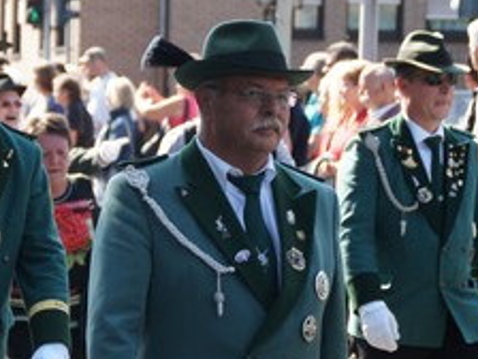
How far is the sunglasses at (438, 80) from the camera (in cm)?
852.0
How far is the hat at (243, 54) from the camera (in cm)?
542.0
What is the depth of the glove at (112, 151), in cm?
1150.0
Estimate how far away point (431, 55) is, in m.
7.883
